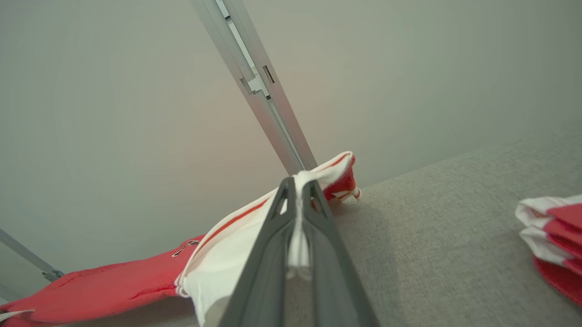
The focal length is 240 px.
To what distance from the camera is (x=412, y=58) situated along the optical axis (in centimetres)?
44.2

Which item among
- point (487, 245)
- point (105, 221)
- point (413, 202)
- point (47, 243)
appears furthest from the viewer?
point (47, 243)

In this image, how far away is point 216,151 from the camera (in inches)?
21.89

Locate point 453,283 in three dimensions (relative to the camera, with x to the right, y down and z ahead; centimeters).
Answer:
(10.9, 8.1, 15.5)

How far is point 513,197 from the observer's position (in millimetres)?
191

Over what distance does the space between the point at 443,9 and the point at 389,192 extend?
365 mm

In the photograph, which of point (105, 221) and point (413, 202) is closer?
point (413, 202)

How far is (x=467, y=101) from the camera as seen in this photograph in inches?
18.72

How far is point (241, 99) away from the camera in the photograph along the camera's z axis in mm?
495

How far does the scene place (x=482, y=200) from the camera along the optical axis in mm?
202

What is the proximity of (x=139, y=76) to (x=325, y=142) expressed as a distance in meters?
0.42

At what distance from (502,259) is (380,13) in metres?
0.42

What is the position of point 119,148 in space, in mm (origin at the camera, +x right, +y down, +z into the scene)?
(-420, -35, 563)

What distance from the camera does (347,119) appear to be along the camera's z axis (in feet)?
1.68

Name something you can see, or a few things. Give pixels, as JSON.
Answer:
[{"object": "red garment", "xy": [104, 290]}]

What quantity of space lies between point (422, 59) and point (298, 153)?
313 mm

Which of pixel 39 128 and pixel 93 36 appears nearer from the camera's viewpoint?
pixel 93 36

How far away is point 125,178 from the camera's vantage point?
60.8cm
